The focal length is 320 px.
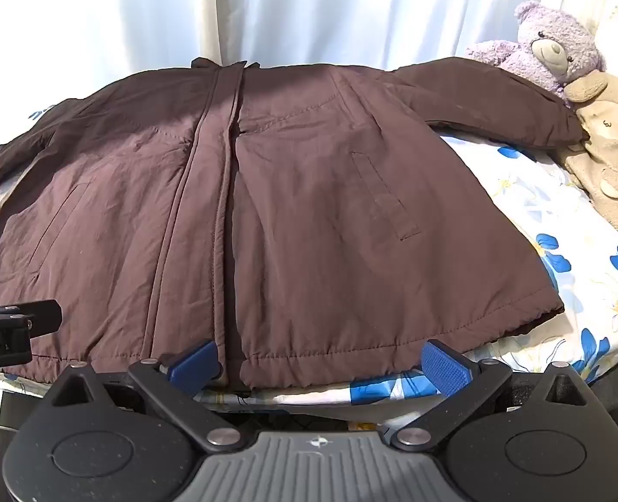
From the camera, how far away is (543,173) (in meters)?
0.29

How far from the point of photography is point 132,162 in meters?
0.23

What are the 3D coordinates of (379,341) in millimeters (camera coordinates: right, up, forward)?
(36, -46, 156)

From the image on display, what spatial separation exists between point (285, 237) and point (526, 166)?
0.962 feet

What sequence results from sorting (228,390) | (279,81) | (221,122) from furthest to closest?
(279,81) > (221,122) > (228,390)

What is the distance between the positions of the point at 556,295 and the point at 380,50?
64.8 cm

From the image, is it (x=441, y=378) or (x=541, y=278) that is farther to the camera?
(x=541, y=278)

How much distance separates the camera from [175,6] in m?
0.45

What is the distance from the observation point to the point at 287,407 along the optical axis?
14.4cm

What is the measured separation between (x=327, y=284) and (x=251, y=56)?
0.65m

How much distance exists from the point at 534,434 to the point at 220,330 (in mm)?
134

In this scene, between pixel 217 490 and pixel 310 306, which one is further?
pixel 310 306

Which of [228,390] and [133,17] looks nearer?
[228,390]

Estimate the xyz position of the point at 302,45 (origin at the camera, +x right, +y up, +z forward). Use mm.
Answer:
(-17, 457, 612)

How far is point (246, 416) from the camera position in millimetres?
145

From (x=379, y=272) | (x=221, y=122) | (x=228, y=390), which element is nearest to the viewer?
(x=228, y=390)

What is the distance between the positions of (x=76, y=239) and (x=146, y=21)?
0.56 m

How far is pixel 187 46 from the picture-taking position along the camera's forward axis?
0.52m

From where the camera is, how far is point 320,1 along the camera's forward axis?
53.2 centimetres

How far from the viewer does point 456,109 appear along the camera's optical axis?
0.32m

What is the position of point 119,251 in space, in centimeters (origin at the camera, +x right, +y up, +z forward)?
(-11.4, 0.1, 17.1)

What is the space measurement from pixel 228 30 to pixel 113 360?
68.5 cm

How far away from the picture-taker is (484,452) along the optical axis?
0.04 meters
